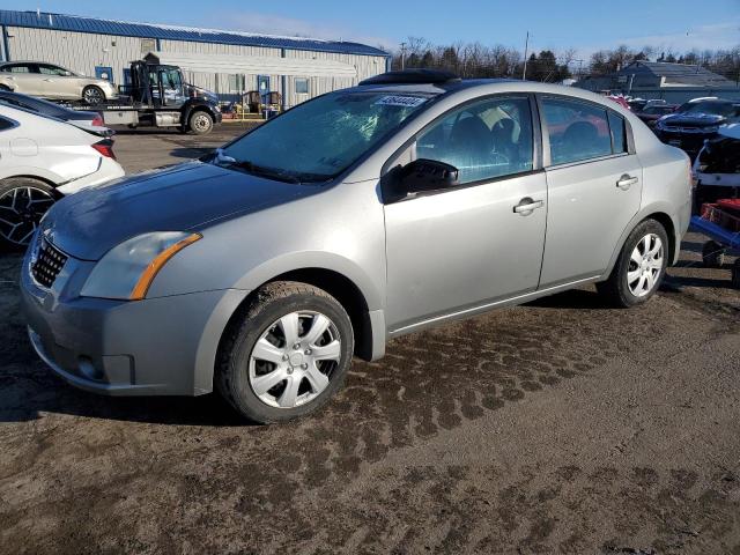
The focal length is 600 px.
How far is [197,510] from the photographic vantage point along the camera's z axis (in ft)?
7.95

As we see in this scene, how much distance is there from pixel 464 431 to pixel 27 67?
25.2m

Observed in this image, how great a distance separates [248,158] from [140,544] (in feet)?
7.54

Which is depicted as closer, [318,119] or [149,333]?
[149,333]

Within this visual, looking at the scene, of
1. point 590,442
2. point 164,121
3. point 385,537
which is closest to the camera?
point 385,537

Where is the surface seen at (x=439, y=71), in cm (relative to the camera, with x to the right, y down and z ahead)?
(48, -141, 412)

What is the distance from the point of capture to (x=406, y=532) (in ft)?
7.66

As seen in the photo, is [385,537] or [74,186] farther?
[74,186]

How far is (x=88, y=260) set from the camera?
2.70 metres

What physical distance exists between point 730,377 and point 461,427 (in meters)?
1.87

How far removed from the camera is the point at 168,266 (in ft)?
8.60

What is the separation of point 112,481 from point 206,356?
2.14ft

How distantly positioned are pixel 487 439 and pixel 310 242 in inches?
51.2

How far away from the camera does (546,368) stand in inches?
148

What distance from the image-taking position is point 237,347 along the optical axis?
2.77m

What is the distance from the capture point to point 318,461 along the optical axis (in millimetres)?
2748

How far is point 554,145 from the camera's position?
390 cm

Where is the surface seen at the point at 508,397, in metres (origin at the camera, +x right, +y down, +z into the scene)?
(0.78, 0.67, 3.38)

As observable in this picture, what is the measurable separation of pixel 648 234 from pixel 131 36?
40411 mm

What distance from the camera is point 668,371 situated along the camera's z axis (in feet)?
12.3

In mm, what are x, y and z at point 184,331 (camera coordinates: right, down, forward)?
(-822, 238, 2666)

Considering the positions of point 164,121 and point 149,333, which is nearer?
point 149,333

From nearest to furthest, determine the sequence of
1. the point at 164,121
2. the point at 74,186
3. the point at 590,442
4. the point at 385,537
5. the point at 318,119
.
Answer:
1. the point at 385,537
2. the point at 590,442
3. the point at 318,119
4. the point at 74,186
5. the point at 164,121
